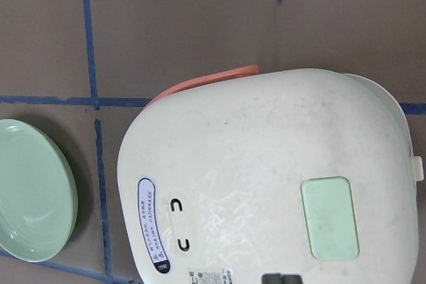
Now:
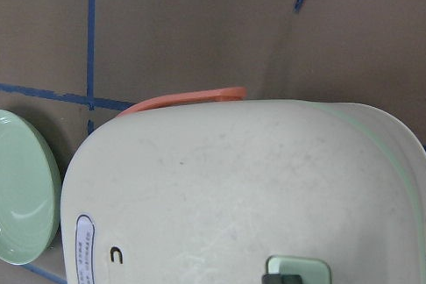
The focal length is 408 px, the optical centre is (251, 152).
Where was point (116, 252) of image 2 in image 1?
[175, 203]
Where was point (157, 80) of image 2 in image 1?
[158, 75]
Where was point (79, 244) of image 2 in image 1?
[141, 202]
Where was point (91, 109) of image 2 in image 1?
[97, 108]
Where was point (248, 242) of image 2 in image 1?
[285, 173]
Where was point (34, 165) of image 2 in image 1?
[45, 167]
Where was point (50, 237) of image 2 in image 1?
[70, 231]
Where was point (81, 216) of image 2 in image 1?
[142, 180]
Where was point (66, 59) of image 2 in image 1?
[67, 65]
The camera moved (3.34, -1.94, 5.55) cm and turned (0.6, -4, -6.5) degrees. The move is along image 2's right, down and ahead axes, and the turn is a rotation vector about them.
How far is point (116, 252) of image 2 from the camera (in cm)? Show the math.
In image 1: (175, 203)
Lens distortion: small
Corrected for the turn = (175, 203) rotated by (-0.6, 4, 6.5) degrees = (199, 200)
Disparity in x = 199 - 116 = 83 px
Pixels from centre = 199 - 251 = -52 px
Depth = (focal length × move right - pixels from centre × move ahead) / disparity = (408 × 3.34 - (-52) × 5.55) / 83 = (1362.72 - (-288.6)) / 83 = 1651.32 / 83 = 19.9 cm
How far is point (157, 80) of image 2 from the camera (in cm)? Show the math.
In image 1: (158, 75)
Lens distortion: small
Corrected for the turn = (158, 75) rotated by (-0.6, 4, 6.5) degrees = (197, 72)
Disparity in x = 197 - 157 = 40 px
Pixels from centre = 197 - 251 = -54 px
Depth = (focal length × move right - pixels from centre × move ahead) / disparity = (408 × 3.34 - (-54) × 5.55) / 40 = (1362.72 - (-299.7)) / 40 = 1662.42 / 40 = 41.6 cm
